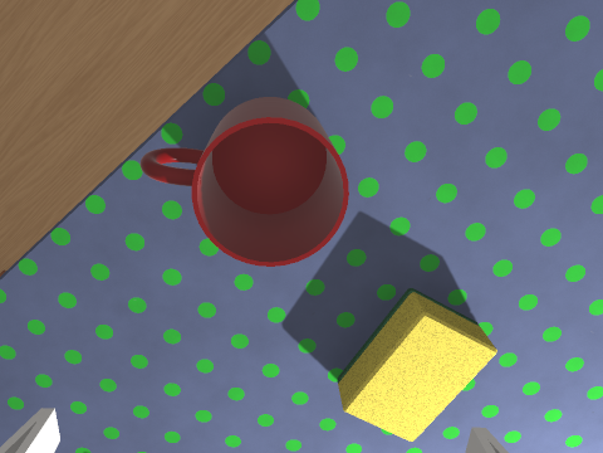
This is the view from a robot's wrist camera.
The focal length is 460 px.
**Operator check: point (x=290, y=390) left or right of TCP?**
Right

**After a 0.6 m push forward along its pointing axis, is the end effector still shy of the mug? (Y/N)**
N

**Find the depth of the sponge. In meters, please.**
0.354 m

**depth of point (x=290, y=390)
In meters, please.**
0.414 m

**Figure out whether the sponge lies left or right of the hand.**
Right

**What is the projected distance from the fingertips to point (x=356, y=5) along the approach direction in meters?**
0.244 m

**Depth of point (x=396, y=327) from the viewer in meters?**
0.358 m

